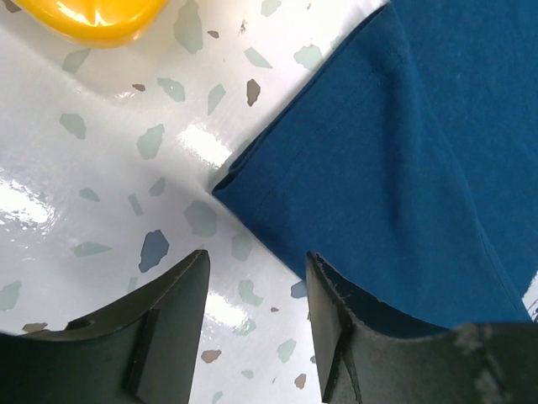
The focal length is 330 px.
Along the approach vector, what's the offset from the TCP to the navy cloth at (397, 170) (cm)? 7.0 cm
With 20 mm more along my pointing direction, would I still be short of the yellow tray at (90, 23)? No
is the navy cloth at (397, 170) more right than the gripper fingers Yes
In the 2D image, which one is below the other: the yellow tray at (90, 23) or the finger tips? The finger tips
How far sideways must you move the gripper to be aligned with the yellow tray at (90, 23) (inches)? Left 1.5 in
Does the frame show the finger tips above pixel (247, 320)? Yes
